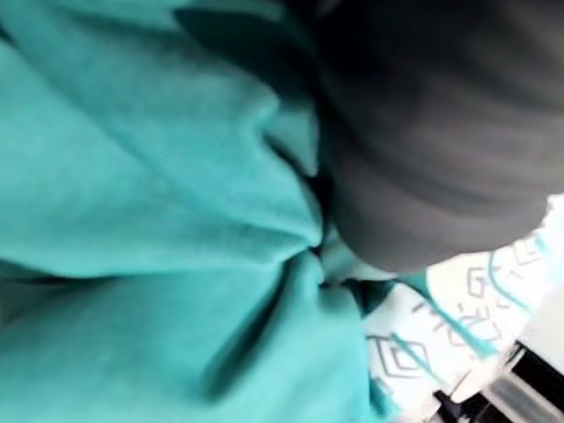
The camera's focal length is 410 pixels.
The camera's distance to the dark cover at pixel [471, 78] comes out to 0.068m.
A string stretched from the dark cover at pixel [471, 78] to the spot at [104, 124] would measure 0.065m.
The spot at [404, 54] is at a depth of 0.070m.
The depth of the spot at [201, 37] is 0.076m.
